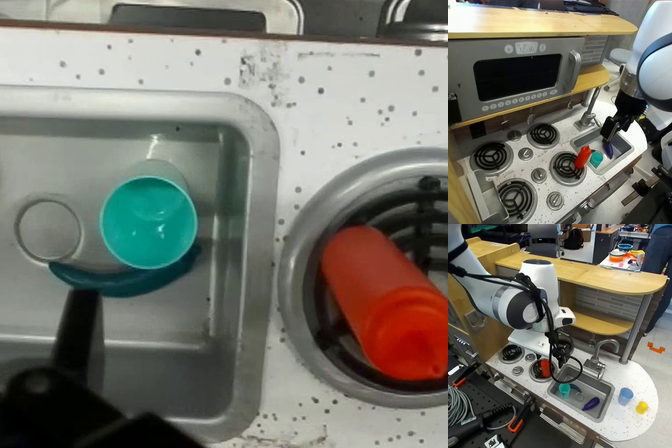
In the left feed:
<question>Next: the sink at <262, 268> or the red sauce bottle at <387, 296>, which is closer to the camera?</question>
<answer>the red sauce bottle</answer>
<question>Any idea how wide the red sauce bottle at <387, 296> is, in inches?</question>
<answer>That'd be about 1.5 in.</answer>
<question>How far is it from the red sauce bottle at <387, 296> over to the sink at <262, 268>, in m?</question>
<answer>approx 0.098 m</answer>
